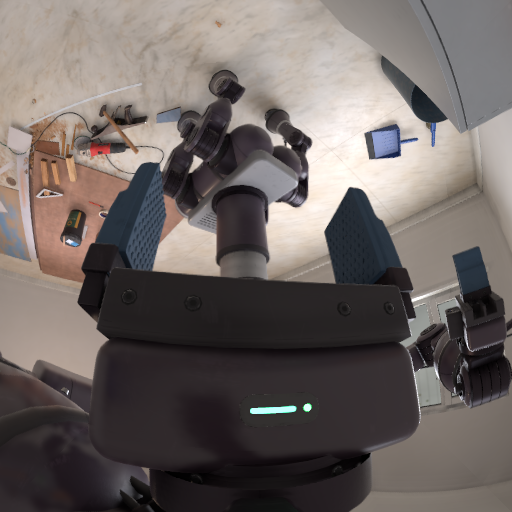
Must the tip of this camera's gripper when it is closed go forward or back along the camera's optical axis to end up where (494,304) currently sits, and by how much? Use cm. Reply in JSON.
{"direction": "forward", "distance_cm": 5.7}

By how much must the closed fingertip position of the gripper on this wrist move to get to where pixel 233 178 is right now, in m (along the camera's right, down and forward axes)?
(-0.067, -0.206, 0.601)

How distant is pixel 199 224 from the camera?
0.934 metres

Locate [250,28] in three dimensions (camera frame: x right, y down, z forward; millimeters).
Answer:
(-22, -911, 699)

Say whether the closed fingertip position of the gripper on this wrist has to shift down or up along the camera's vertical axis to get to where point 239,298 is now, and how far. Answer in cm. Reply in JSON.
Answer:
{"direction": "down", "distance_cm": 4.1}

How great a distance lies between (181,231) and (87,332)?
262.8 cm

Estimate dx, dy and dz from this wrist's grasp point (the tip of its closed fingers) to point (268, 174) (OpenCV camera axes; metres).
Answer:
(0.039, -0.215, 0.590)

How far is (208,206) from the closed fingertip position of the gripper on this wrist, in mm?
741

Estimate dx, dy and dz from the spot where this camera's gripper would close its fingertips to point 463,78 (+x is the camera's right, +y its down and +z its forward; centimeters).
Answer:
(32.9, -25.0, 9.1)

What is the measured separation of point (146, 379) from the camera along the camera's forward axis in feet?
0.159

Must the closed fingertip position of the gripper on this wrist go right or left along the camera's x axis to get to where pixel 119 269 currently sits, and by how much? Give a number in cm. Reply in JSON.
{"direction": "left", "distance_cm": 3.8}

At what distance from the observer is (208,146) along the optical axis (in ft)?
2.181

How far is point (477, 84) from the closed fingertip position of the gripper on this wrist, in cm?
45.6

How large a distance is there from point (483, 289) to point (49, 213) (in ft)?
7.942

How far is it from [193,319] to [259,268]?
0.620m

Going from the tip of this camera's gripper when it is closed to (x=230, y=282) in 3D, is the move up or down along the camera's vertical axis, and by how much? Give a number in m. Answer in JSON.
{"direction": "down", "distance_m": 0.037}

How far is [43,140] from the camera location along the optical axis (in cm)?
96.8

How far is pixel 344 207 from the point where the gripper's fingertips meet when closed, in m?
0.048

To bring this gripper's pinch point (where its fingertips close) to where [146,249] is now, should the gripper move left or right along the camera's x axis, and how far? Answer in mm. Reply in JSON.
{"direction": "left", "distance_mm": 46}

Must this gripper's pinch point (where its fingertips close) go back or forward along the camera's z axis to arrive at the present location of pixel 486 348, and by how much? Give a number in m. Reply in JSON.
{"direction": "forward", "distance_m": 0.062}
